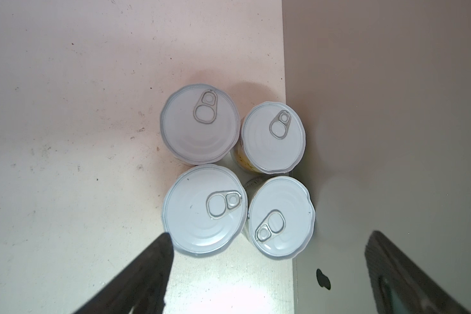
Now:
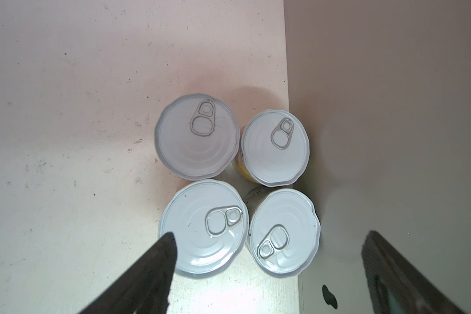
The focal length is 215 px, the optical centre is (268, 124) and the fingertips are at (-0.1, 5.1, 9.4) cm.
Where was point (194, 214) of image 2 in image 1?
[195, 197]
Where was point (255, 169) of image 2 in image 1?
[254, 157]
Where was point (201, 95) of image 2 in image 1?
[204, 85]
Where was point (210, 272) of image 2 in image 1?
[211, 252]
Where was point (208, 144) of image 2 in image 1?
[210, 131]
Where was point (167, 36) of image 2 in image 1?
[170, 32]
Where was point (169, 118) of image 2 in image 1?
[174, 105]
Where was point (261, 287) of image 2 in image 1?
[257, 275]
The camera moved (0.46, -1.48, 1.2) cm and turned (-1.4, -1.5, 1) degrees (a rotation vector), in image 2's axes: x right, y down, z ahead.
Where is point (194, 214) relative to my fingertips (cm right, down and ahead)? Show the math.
Same point in image 1: (195, 197)
Lens distortion: small
Without the rotation = (195, 197) rotated by (1.4, 1.5, -1) degrees = (203, 192)
Shift in y = 192 - 214 = -22 px
Pixels from centre = 192 - 124 = 68 px
Depth = (focal length * move down - pixels from centre * move ahead) / shift = (215 * (-1.48) - 68 * 1.2) / (-22) = (-318.2 - 81.6) / (-22) = -399.8 / (-22) = 18.2 cm
Right of the camera: about -6.4 cm
Down from the camera: about 7.2 cm
From the fingertips = (right, down, depth) - fingertips = (-6.4, 7.2, 18.2) - (-0.1, 5.1, 9.4) = (-6.3, 2.1, 8.8) cm
Between the fingers? no
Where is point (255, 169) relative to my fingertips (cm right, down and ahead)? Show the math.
Same point in image 1: (254, 157)
Lens distortion: small
Without the rotation = (254, 157) rotated by (1.4, 1.5, -1) degrees = (260, 152)
Shift in y = 152 - 169 = -17 px
Pixels from centre = 152 - 124 = 28 px
Depth = (focal length * move down - pixels from centre * move ahead) / shift = (215 * (-1.48) - 28 * 1.2) / (-17) = (-318.2 - 33.6) / (-17) = -351.8 / (-17) = 20.7 cm
Right of the camera: about -1.3 cm
Down from the camera: about 4.1 cm
From the fingertips = (right, down, depth) - fingertips = (-1.3, 4.1, 20.7) - (-0.1, 5.1, 9.4) = (-1.2, -1.0, 11.3) cm
Between the fingers? no
